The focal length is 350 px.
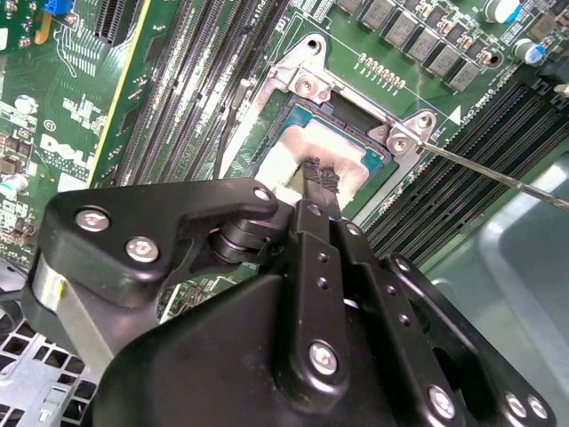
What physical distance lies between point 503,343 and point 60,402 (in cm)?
25.5

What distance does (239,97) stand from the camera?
144 mm

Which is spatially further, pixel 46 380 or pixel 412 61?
pixel 46 380

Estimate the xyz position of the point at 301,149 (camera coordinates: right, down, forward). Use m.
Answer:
(0.008, -0.027, 0.150)

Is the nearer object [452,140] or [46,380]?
[452,140]

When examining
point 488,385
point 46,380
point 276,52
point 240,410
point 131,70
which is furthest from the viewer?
point 46,380

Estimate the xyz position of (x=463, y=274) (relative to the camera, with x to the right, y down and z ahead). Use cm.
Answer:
(9.1, 3.2, 17.7)

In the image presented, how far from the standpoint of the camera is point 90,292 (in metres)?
0.068

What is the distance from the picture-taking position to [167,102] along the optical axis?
0.145m

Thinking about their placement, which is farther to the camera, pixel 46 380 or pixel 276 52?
pixel 46 380

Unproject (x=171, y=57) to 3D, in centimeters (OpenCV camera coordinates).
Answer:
(-4.3, -5.9, 13.5)

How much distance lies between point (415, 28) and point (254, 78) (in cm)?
6.1

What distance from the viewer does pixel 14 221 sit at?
18.8cm

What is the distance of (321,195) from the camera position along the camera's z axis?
0.140m

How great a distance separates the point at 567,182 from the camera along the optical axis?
6.09 inches

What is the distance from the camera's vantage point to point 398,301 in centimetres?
9.1

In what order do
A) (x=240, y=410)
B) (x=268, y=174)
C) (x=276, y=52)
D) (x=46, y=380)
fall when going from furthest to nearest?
(x=46, y=380)
(x=268, y=174)
(x=276, y=52)
(x=240, y=410)

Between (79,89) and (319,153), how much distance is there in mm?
104

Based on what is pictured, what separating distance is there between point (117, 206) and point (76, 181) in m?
0.116

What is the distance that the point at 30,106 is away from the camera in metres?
0.149

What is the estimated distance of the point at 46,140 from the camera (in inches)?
6.30
